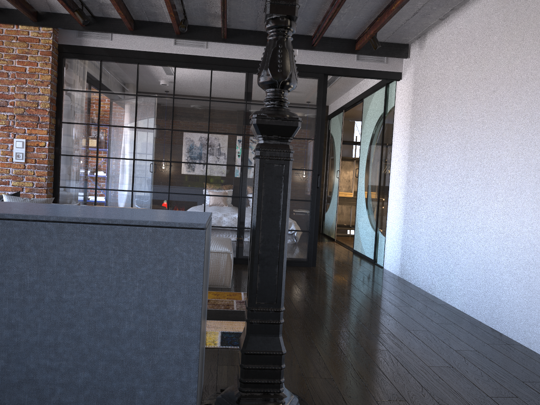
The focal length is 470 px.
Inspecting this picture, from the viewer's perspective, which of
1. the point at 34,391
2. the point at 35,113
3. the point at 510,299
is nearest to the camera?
the point at 34,391

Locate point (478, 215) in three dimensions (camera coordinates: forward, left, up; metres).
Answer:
(3.83, -1.71, -0.09)

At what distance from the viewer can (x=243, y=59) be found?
5.55 metres

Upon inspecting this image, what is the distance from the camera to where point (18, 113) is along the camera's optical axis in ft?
17.0

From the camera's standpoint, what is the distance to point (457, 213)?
418 cm

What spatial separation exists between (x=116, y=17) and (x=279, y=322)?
14.6 feet

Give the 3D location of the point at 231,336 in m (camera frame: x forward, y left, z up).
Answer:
(2.98, 0.25, -0.83)

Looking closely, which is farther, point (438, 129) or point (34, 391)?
point (438, 129)

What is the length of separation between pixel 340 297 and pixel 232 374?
6.62 feet

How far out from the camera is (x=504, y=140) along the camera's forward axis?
11.6ft

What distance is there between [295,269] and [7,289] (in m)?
4.14

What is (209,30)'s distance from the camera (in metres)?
5.28

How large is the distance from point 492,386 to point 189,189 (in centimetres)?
397

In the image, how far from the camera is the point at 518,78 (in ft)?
11.1

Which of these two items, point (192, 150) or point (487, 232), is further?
point (192, 150)

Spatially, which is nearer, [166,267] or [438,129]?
[166,267]

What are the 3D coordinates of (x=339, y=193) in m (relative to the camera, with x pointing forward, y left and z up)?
(9.56, -1.42, 0.24)

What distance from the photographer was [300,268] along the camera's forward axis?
5.66 m

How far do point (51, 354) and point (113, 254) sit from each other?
0.40 meters

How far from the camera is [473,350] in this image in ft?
9.88

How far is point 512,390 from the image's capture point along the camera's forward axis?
7.94 ft

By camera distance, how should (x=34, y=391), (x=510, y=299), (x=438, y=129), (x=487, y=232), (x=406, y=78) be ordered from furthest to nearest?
(x=406, y=78)
(x=438, y=129)
(x=487, y=232)
(x=510, y=299)
(x=34, y=391)

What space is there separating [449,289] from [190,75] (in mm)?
3677
